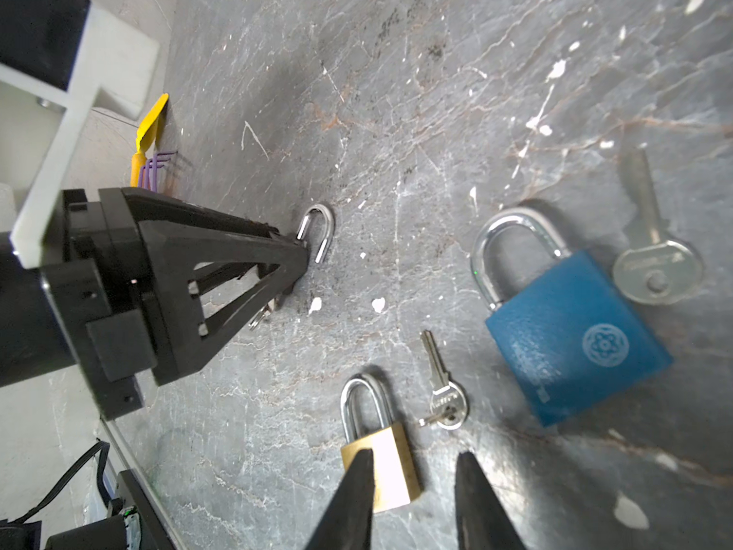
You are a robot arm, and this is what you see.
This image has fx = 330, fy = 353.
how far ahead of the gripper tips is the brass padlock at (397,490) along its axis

1.7 centimeters

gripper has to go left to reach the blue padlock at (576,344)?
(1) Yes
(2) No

2

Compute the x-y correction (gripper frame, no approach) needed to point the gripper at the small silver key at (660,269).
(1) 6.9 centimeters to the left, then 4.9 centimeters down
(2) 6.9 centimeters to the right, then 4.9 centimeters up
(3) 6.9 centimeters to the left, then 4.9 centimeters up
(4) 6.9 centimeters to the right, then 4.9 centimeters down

2

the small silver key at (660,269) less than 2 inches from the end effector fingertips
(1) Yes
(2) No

2

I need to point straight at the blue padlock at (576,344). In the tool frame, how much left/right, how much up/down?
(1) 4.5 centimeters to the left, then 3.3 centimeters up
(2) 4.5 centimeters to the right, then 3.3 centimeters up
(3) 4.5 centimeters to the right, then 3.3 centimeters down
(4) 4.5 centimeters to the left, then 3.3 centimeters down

2

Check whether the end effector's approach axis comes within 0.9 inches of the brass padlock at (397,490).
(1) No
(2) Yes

1

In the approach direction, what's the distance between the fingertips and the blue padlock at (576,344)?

0.9 centimeters

